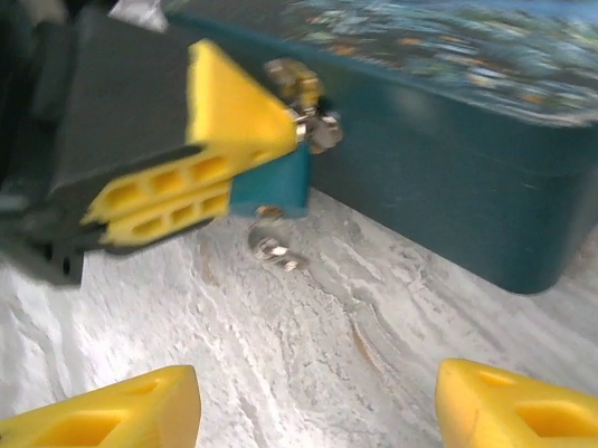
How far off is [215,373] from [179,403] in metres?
0.12

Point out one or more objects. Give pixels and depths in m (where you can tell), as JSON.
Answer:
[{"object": "tiny teal-blue padlock", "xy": [274, 182], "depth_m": 0.132}, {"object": "starry-night painted tin box", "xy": [456, 173], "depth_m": 0.122}, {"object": "small silvery key", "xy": [271, 242]}]

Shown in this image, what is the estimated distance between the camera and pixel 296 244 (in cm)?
21.8

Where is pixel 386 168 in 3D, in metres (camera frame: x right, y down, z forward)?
(0.030, -0.019, 0.146)

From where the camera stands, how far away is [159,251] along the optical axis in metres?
0.26

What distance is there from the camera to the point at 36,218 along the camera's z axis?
11.3cm

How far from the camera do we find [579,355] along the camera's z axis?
0.481 feet

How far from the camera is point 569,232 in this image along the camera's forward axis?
0.12 meters

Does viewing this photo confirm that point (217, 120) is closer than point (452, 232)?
Yes

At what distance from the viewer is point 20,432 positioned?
0.07 metres

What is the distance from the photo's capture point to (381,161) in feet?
0.47

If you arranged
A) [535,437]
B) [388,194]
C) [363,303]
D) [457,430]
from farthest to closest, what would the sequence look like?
[363,303] > [388,194] > [457,430] > [535,437]

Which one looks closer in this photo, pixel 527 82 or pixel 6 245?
pixel 527 82

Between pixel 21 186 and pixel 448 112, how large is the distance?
0.348ft

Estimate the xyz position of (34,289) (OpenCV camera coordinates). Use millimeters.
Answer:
(-171, 43, 287)

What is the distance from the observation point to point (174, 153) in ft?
0.37

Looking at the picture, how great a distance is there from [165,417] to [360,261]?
0.13 m
